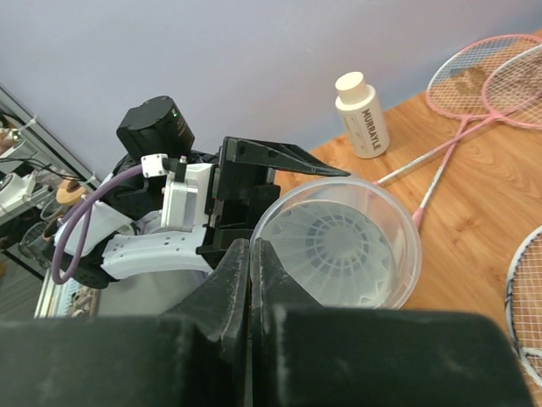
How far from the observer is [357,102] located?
2.087ft

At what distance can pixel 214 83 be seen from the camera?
0.72 metres

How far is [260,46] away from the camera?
0.69 meters

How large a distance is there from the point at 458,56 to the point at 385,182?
34.4cm

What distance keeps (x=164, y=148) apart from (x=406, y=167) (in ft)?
1.43

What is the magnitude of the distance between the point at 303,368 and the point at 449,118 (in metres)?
0.75

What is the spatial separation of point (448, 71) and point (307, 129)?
12.02 inches

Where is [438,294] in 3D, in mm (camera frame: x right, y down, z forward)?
(220, 120, 505)

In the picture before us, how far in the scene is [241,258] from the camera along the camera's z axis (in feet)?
0.39

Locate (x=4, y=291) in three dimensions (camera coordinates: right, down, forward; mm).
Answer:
(-1933, 641, 2599)

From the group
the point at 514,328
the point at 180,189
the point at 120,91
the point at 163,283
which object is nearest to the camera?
the point at 180,189

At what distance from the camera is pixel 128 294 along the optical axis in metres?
0.76

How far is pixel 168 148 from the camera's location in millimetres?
387

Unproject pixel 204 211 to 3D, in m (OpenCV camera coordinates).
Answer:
(-0.065, 0.008, 0.362)

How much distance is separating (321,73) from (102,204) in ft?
1.64

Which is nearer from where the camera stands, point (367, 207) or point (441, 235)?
point (367, 207)

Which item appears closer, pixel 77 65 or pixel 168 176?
pixel 168 176

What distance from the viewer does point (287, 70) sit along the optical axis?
0.73 m

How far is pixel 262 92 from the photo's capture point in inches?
29.70

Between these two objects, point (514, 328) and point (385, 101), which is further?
point (385, 101)

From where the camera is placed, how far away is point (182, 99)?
2.371 feet

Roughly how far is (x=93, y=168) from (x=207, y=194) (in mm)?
520

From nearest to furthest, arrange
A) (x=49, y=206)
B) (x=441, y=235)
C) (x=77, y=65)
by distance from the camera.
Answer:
(x=441, y=235) → (x=77, y=65) → (x=49, y=206)
